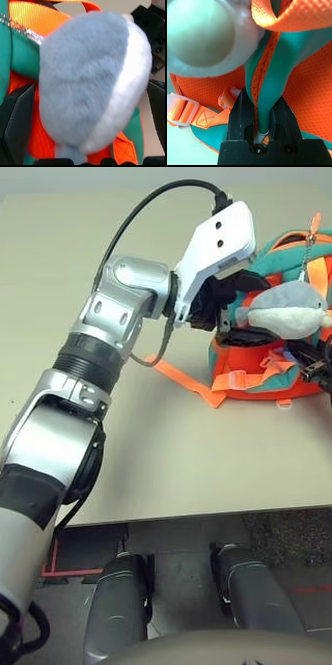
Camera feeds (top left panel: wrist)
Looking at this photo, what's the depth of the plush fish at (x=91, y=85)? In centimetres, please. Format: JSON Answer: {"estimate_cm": 9.5}
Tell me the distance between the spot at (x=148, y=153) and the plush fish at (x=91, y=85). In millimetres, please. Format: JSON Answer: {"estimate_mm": 215}
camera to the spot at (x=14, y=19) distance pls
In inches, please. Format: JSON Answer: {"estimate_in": 5.1}
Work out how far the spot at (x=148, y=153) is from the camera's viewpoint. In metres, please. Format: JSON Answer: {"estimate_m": 0.268}
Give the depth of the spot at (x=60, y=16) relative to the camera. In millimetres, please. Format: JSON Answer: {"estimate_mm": 148}
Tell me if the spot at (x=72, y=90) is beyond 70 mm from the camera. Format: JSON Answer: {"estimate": true}
